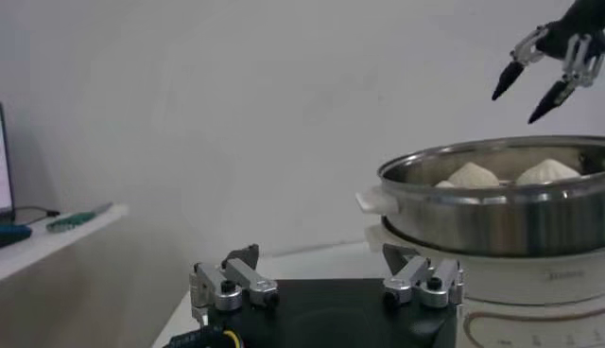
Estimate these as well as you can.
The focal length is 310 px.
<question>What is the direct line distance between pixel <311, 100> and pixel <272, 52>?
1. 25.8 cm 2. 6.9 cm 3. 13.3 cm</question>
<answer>3. 13.3 cm</answer>
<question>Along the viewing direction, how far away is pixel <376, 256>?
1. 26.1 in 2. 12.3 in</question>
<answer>1. 26.1 in</answer>
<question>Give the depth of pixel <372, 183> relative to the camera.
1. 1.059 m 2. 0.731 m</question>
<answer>2. 0.731 m</answer>
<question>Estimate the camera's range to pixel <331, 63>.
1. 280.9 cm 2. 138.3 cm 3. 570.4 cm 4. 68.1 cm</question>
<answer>4. 68.1 cm</answer>
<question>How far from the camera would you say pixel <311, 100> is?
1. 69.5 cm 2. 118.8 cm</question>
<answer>1. 69.5 cm</answer>
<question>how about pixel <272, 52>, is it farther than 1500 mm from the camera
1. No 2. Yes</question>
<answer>1. No</answer>
